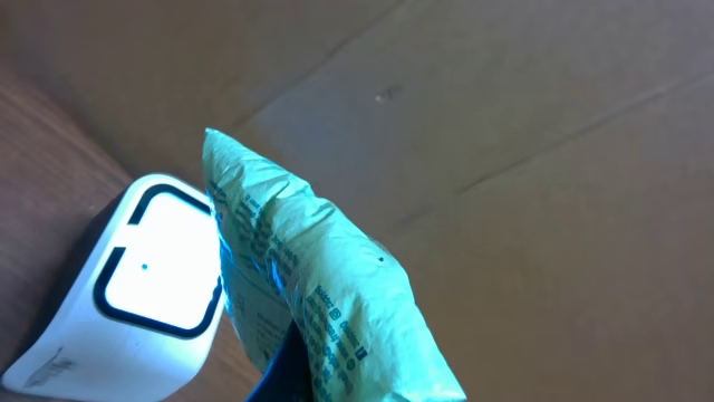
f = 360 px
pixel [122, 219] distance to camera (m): 0.20
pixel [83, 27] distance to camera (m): 0.27
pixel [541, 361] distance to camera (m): 0.35
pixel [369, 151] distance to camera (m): 0.28
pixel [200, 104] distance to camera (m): 0.29
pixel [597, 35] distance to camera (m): 0.23
